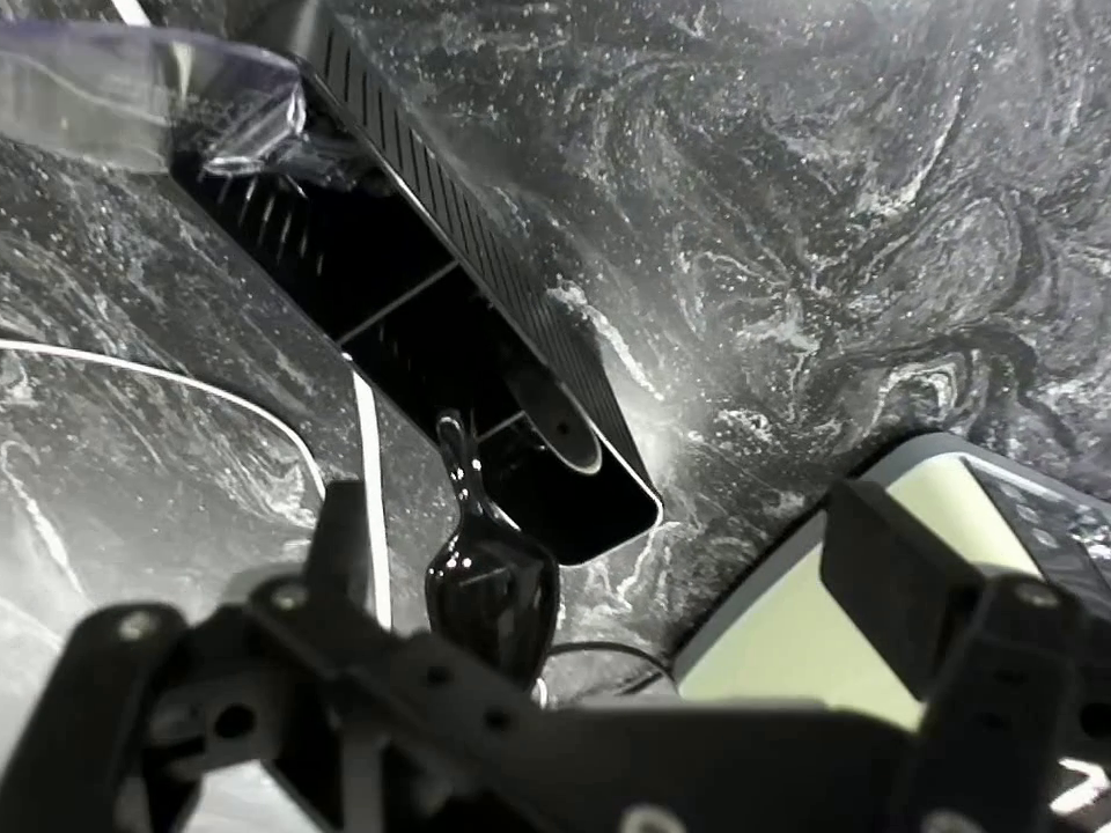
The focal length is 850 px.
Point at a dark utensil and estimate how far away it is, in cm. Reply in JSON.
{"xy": [491, 570], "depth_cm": 34.5}
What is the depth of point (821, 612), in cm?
51.2
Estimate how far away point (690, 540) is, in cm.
55.8
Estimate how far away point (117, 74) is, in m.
0.271
